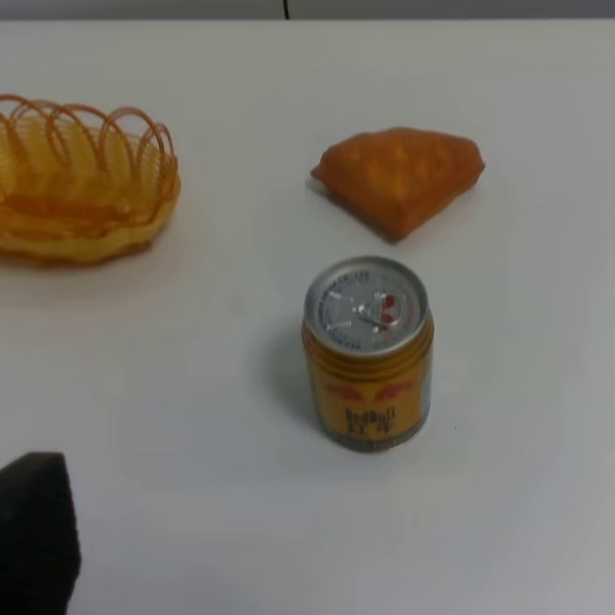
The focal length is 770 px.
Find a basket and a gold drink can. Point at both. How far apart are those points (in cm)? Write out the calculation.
Basket: at (77, 191), depth: about 51.7 cm
Gold drink can: at (368, 329), depth: about 36.0 cm
Difference across the image: about 21.5 cm
Depth difference = 51.7 - 36.0 = 15.7 cm
Straight-line distance = sqrt(difference across the image^2 + depth difference^2) = sqrt(21.5^2 + 15.7^2) = 26.6 cm
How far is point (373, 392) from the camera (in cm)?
36.7
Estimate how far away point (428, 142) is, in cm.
50.6
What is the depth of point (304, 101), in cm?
59.8
